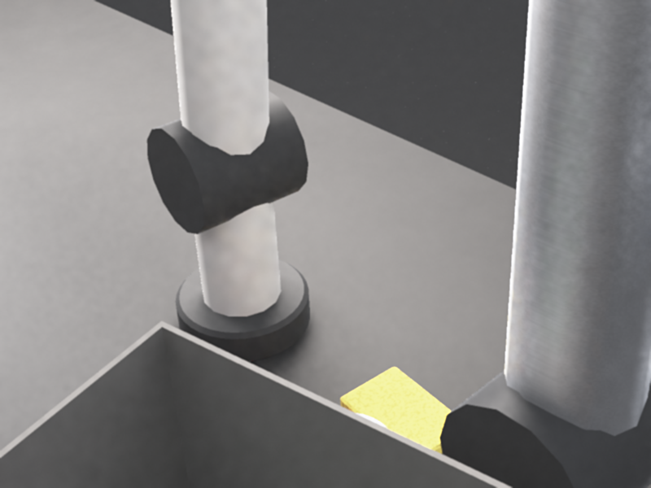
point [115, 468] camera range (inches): 26.8
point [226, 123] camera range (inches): 33.3
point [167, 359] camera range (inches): 27.2
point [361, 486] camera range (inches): 24.9
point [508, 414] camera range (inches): 24.4
